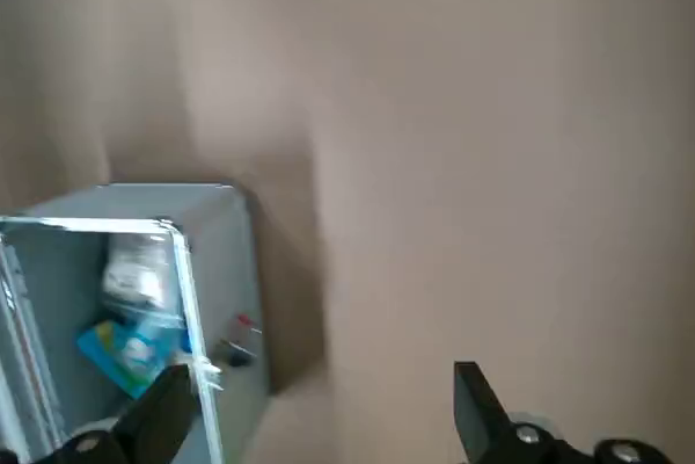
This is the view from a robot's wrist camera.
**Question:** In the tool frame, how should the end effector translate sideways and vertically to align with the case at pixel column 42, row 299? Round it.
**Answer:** It's 25cm to the left and 5cm down.

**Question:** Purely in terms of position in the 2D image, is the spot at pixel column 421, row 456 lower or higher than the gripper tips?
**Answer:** In the 2D image, the spot at pixel column 421, row 456 appears lower than the gripper tips.

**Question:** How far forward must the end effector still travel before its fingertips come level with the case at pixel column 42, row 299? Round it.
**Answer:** That'd be 22cm.

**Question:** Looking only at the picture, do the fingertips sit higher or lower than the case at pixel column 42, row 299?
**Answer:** The fingertips are lower in the picture.

